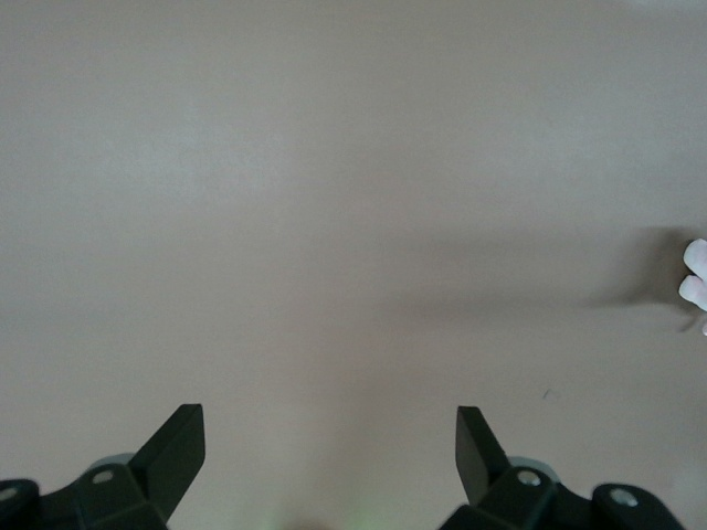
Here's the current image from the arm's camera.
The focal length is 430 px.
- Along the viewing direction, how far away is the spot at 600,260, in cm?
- It's about 64.4 cm away.
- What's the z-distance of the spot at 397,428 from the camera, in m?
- About 0.679 m.
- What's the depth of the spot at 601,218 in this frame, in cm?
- Roughly 63.3 cm from the viewpoint.
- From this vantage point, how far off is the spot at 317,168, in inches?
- It's roughly 23.8 in from the lens.
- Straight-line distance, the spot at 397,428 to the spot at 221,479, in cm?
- It's about 29.4 cm.
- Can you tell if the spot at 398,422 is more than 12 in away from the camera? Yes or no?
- Yes
